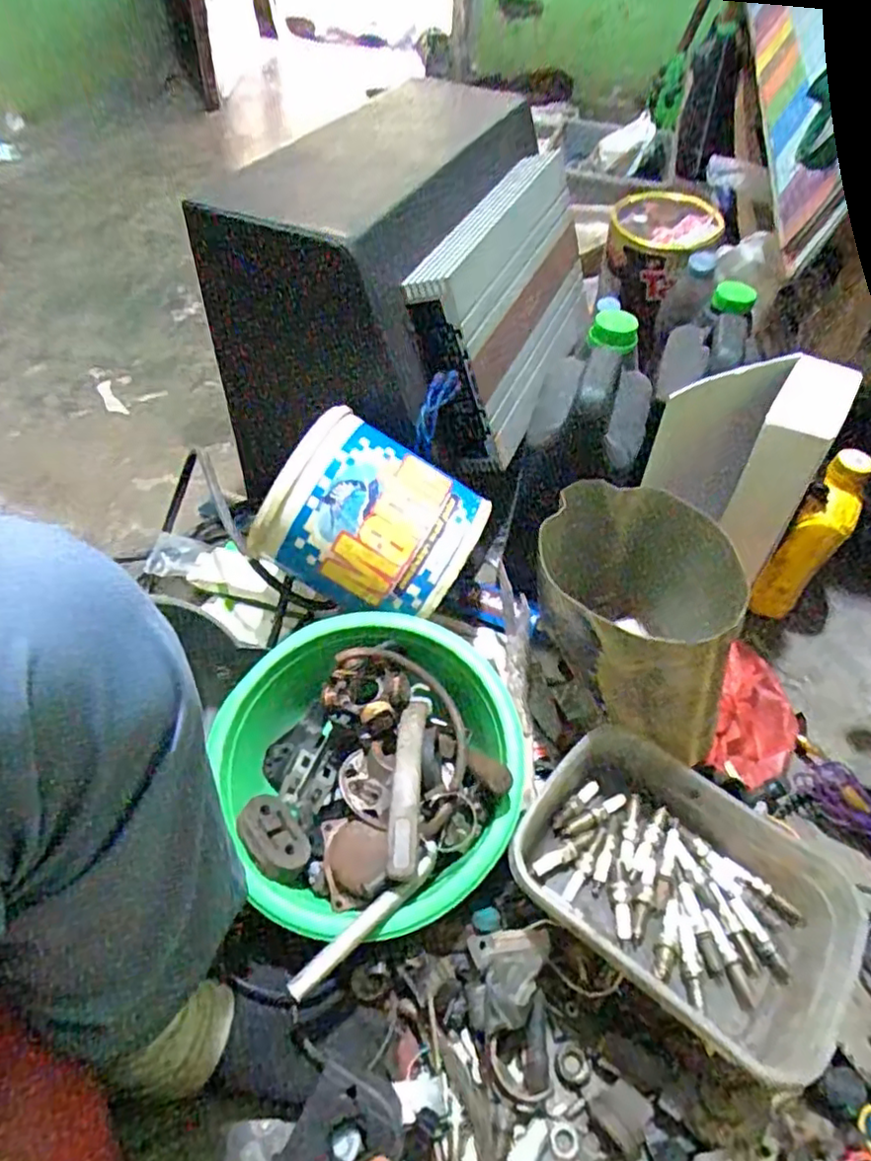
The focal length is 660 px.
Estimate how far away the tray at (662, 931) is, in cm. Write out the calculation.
Edge pixels: (543, 788), (847, 1009)
Actual span ≈ 30.4 cm
Span in pixels = √((847 − 543)² + (1009 − 788)²) = 376 px
Distance = focal length × actual span ÷ span in pixels = 660 × 30.4 ÷ 376 = 53.4 cm
